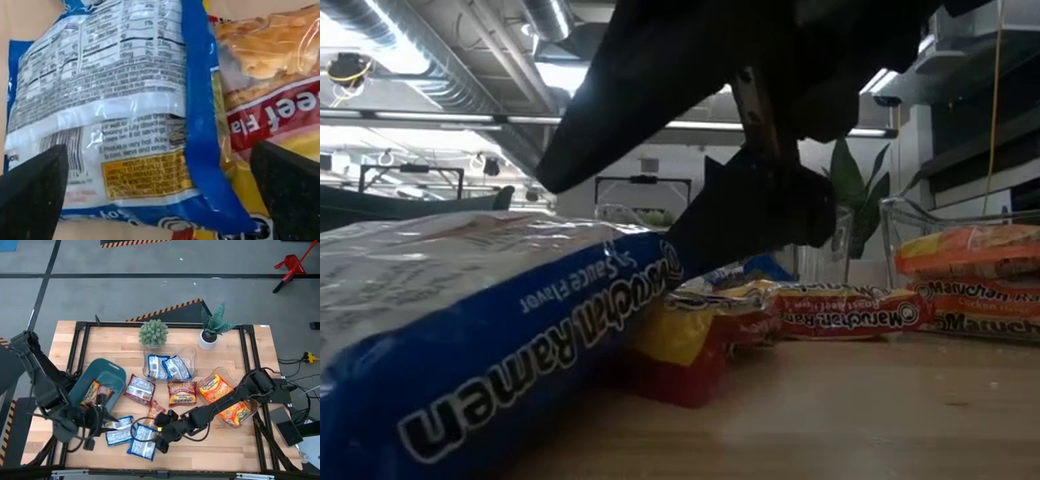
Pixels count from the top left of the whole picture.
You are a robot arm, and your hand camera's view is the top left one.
Input: Compute the left/right, up/down and forward/back components of the move to the blue-and-white packet at pixel <117, 116>, in the hand frame. In cm, please. No need to be exact.
Output: 2 cm left, 1 cm up, 1 cm forward
